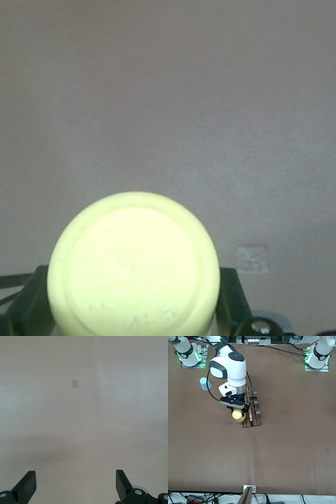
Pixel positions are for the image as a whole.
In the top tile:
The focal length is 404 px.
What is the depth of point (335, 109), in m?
0.373
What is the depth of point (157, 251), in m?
0.121
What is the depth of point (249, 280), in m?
0.336
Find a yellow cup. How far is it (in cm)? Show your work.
Pixel: (133, 288)
Edge pixels: (48, 289), (218, 289)
Apparent span = 218 - 48 = 170 px
Physical span ~ 5.1 cm
Depth = focal length * physical span / apparent span = 404 * 5.1 / 170 = 12.1 cm
